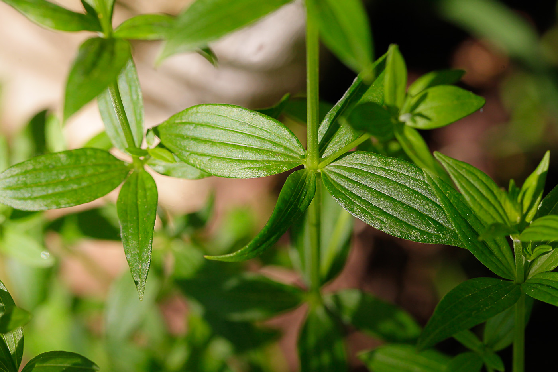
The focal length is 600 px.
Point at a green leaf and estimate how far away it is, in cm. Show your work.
Pixel: (231, 140)
Endpoints: (156, 129), (303, 154)
Size in pixels = sqrt((303 - 156)^2 + (154 - 129)^2) = 149 px
Real size: about 3.8 cm
Depth = focal length * real size / size in pixels = 600 * 3.8 / 149 = 15.3 cm
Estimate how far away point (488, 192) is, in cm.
14.6
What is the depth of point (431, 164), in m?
0.143
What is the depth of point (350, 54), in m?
0.116
